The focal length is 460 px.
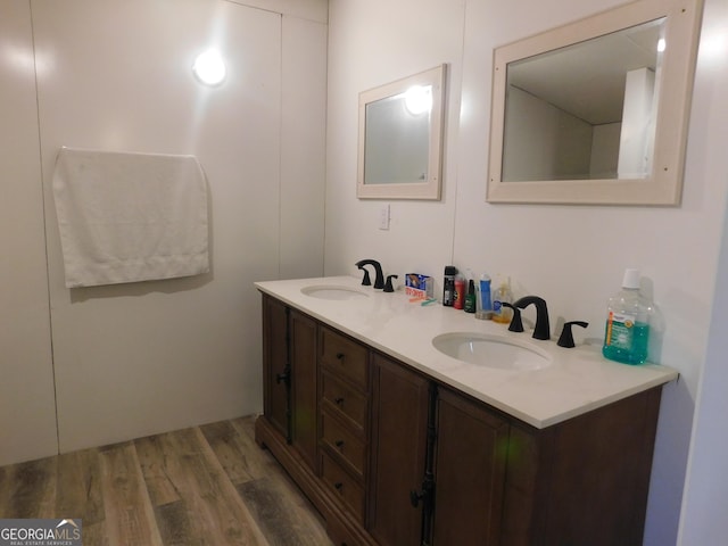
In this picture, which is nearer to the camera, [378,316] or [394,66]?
[378,316]

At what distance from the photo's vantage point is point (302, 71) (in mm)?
2625

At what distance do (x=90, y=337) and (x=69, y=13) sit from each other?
57.6 inches

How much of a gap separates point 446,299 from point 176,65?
1.73m

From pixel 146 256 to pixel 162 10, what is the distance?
3.85 feet

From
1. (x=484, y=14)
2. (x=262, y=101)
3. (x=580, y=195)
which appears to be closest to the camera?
(x=580, y=195)

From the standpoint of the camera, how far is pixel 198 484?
6.68ft

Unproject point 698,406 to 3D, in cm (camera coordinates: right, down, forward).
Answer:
(41, 17, 57)

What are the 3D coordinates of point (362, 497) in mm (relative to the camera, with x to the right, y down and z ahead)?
(-6, 763, 1577)

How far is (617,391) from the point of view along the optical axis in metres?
1.06

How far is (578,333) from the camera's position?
1.43 meters

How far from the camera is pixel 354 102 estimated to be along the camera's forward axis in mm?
2479

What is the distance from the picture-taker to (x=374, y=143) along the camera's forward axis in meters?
2.34

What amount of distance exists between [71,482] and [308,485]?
106 centimetres

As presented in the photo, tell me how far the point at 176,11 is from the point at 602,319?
7.55ft

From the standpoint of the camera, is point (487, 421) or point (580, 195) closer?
point (487, 421)

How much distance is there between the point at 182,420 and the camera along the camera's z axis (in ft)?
8.29

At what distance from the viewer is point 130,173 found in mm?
2193

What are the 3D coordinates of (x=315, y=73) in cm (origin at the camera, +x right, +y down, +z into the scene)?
(-28, -115, 267)

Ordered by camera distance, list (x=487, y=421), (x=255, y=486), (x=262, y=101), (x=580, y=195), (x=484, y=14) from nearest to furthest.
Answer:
(x=487, y=421)
(x=580, y=195)
(x=484, y=14)
(x=255, y=486)
(x=262, y=101)

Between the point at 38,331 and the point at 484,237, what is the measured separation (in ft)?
6.64

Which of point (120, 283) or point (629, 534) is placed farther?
point (120, 283)

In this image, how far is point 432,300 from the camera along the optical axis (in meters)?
1.96
